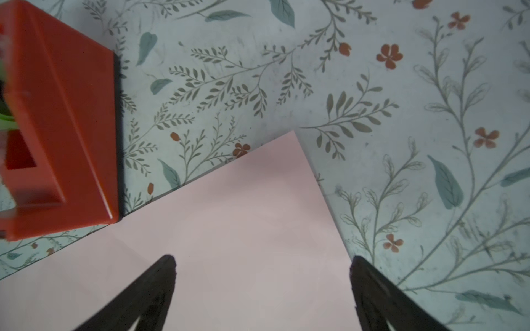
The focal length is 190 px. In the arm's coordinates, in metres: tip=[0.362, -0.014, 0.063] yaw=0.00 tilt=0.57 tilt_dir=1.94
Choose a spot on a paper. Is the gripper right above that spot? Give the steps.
Paper: at (245, 228)
Where the gripper would land: (276, 233)
Offset right in the image ≈ -0.025 m
Offset up in the image ≈ 0.003 m
Image right, in the arm's axes = (cos(yaw), sin(yaw)) = (cos(0.00), sin(0.00)) = (1.000, 0.000)
Image up, in the arm's axes = (-sin(yaw), cos(yaw)) = (0.000, 1.000)
Move = offset right × image right + offset up × image up = -0.025 × (1.000, 0.000) + 0.003 × (0.000, 1.000) = (-0.025, 0.003) m
New position = tip + move = (0.362, -0.014) + (-0.025, 0.003) = (0.337, -0.011) m
Distance to move = √((-0.025)² + 0.003²) = 0.025 m
Lined up (within 0.02 m)? 0.025 ≥ 0.02, so no
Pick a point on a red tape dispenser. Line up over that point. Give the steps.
Red tape dispenser: at (58, 107)
Where the gripper would land: (276, 233)
Offset right in the image ≈ -0.149 m
Offset up in the image ≈ 0.089 m
Image right, in the arm's axes = (cos(yaw), sin(yaw)) = (cos(0.00), sin(0.00)) = (1.000, 0.000)
Image up, in the arm's axes = (-sin(yaw), cos(yaw)) = (0.000, 1.000)
Move = offset right × image right + offset up × image up = -0.149 × (1.000, 0.000) + 0.089 × (0.000, 1.000) = (-0.149, 0.089) m
New position = tip + move = (0.362, -0.014) + (-0.149, 0.089) = (0.213, 0.075) m
Distance to move = √((-0.149)² + 0.089²) = 0.174 m
Already lined up (within 0.02 m)? 0.174 ≥ 0.02, so no
